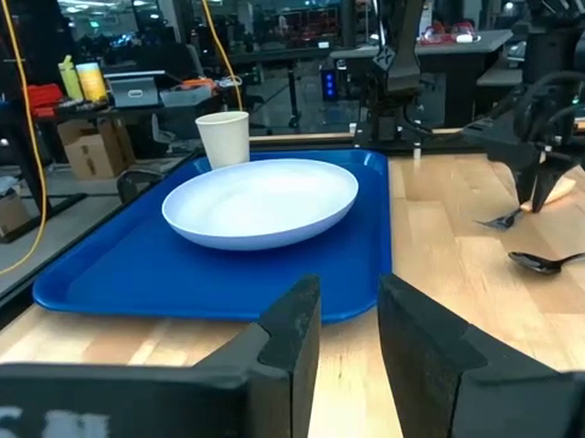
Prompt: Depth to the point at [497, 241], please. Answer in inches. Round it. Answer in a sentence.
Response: From where the picture was taken, the point at [497, 241] is about 17 in away.

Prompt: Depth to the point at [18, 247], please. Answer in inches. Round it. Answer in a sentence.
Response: From where the picture was taken, the point at [18, 247] is about 110 in away.

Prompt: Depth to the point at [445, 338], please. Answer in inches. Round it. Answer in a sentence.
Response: From where the picture was taken, the point at [445, 338] is about 3 in away.

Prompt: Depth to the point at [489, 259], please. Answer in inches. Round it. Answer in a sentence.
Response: From where the picture was taken, the point at [489, 259] is about 15 in away.

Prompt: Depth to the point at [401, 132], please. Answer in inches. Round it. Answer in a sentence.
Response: From where the picture was taken, the point at [401, 132] is about 28 in away.

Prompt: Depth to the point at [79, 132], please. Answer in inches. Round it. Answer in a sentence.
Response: From where the picture was taken, the point at [79, 132] is about 139 in away.

